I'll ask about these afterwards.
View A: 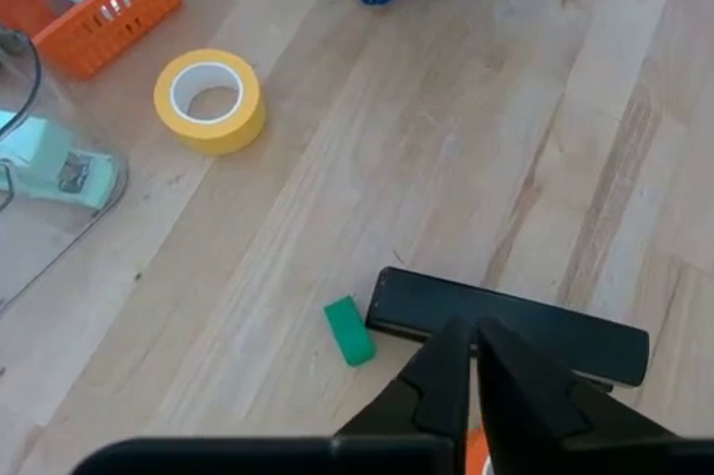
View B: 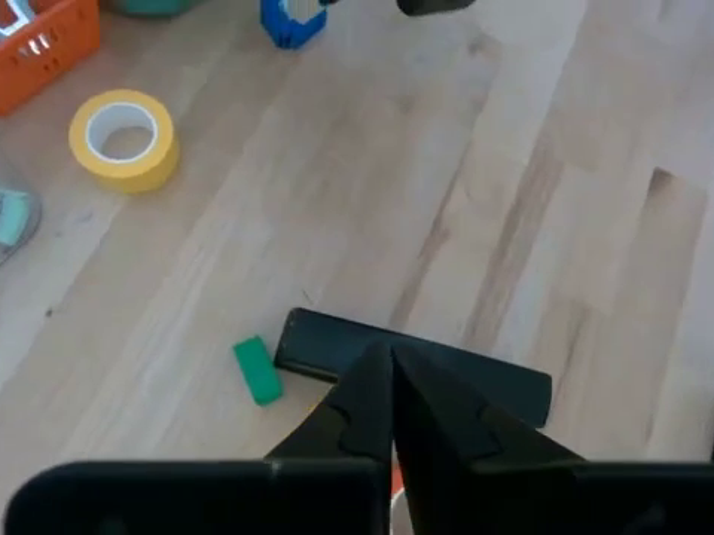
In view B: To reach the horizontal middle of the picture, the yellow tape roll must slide right.
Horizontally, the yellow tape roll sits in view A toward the left.
